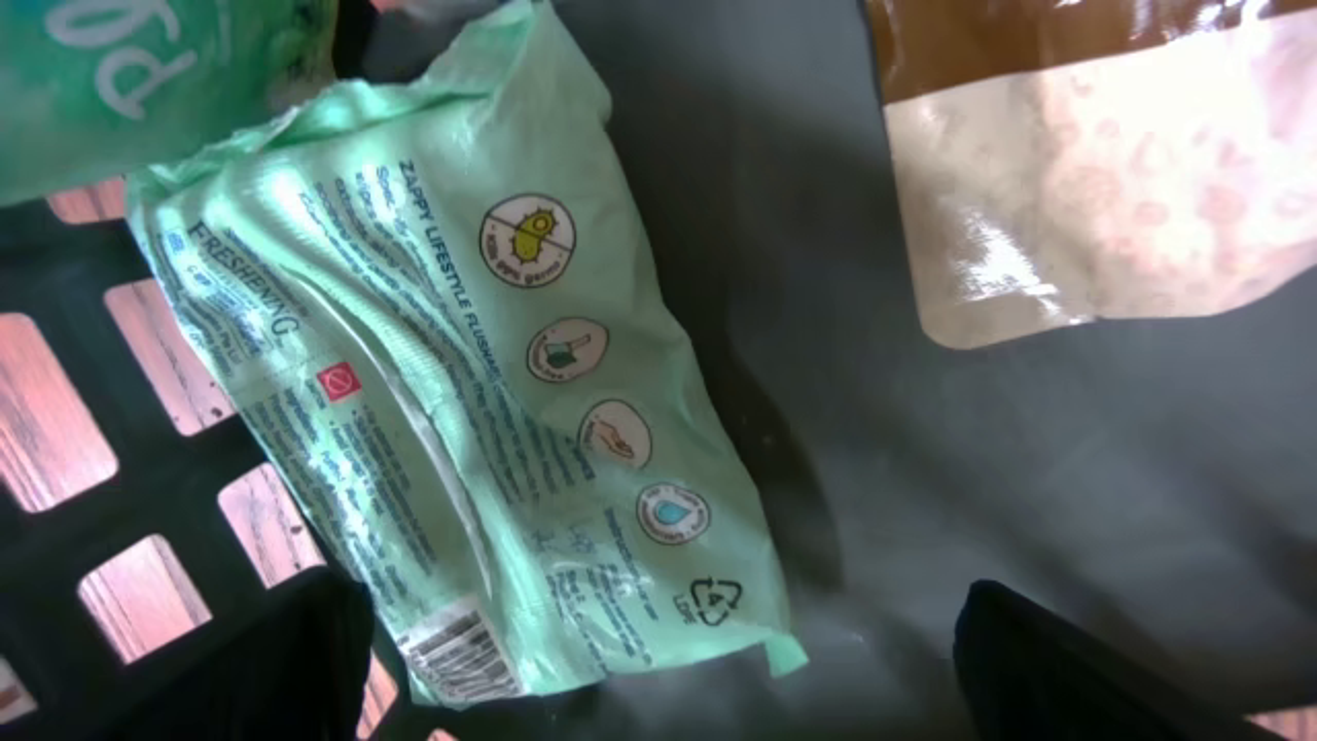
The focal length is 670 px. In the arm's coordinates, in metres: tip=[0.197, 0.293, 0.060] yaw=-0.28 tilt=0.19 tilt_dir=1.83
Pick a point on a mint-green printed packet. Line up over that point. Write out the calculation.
Mint-green printed packet: at (396, 245)
Where the gripper would land: (667, 536)
Error right in the picture ≈ -0.033 m
Error up in the picture ≈ 0.051 m
Picture right, in the arm's axes = (cos(yaw), sin(yaw)) = (cos(-0.28), sin(-0.28)) = (0.961, -0.276)
Picture up, in the arm's axes = (-sin(yaw), cos(yaw)) = (0.276, 0.961)
Move = error right × picture right + error up × picture up = -0.033 × (0.961, -0.276) + 0.051 × (0.276, 0.961) = (-0.018, 0.058) m
Goal = tip + move = (0.197, 0.293) + (-0.018, 0.058) = (0.179, 0.351) m
Distance to move = √((-0.018)² + 0.058²) = 0.061 m
Already lined up (within 0.02 m)? 0.061 ≥ 0.02, so no
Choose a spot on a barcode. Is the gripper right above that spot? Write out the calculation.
Barcode: at (455, 657)
Where the gripper would land: (667, 536)
Error right in the picture ≈ -0.038 m
Error up in the picture ≈ -0.026 m
Picture right, in the arm's axes = (cos(yaw), sin(yaw)) = (cos(-0.28), sin(-0.28)) = (0.961, -0.276)
Picture up, in the arm's axes = (-sin(yaw), cos(yaw)) = (0.276, 0.961)
Move = error right × picture right + error up × picture up = -0.038 × (0.961, -0.276) + (-0.026) × (0.276, 0.961) = (-0.044, -0.014) m
Goal = tip + move = (0.197, 0.293) + (-0.044, -0.014) = (0.153, 0.279) m
Distance to move = √((-0.044)² + (-0.014)²) = 0.046 m
Lined up (within 0.02 m)? 0.046 ≥ 0.02, so no
